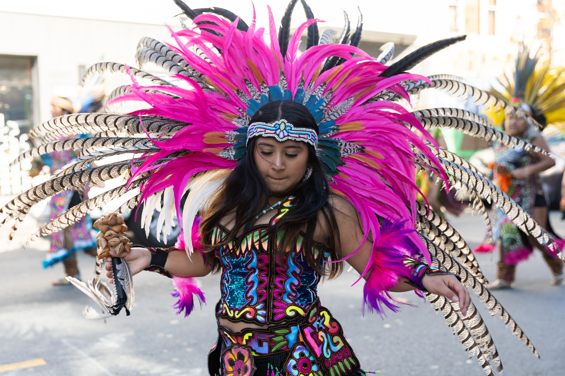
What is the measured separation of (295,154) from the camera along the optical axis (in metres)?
1.94

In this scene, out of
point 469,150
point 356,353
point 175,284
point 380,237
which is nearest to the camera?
point 380,237

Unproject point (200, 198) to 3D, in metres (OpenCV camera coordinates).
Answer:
(-0.33, 0.04, 2.16)

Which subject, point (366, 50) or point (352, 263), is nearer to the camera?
point (352, 263)

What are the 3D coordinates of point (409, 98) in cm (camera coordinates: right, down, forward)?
(54, -38, 227)

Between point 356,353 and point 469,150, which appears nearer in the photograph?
point 356,353

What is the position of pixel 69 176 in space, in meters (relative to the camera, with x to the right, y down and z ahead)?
(-0.87, -0.05, 2.17)

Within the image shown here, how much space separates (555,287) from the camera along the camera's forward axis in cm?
598

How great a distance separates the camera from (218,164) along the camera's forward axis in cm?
225

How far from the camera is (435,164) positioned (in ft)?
7.19

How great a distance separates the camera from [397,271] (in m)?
1.90

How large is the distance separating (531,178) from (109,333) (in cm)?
467

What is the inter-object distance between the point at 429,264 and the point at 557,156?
50.4 inches

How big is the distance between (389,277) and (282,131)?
0.65 m

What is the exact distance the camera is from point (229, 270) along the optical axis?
2.01 meters

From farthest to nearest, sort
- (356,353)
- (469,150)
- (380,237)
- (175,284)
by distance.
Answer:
1. (469,150)
2. (356,353)
3. (175,284)
4. (380,237)

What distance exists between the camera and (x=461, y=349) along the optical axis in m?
4.26

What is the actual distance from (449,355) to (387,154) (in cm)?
257

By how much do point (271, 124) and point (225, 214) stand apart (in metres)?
0.40

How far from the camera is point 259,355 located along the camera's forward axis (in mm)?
1893

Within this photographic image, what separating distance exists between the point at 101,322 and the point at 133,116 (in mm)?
3146

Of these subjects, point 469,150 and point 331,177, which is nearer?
point 331,177

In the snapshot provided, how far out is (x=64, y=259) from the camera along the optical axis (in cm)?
592
